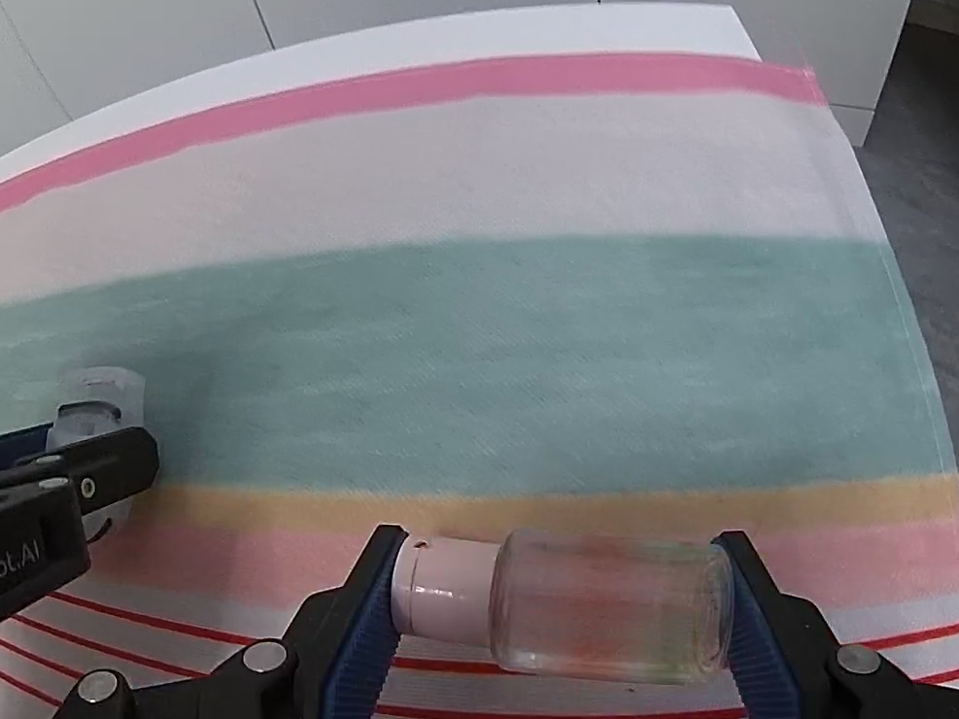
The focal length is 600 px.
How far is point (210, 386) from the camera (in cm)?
17.1
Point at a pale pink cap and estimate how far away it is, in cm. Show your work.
Position in the image: (441, 587)
Endpoints: (391, 583), (490, 595)
Size in pixels = √((490 − 391)² + (595 − 583)²) = 100 px
Actual size ≈ 1.8 cm
Depth = focal length × actual size / size in pixels = 600 × 1.8 / 100 = 10.8 cm
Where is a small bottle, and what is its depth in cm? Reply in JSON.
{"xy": [613, 608], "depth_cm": 10.3}
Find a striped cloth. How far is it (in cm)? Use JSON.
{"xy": [602, 292], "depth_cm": 17.8}
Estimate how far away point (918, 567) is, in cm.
13.2
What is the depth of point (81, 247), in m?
0.213
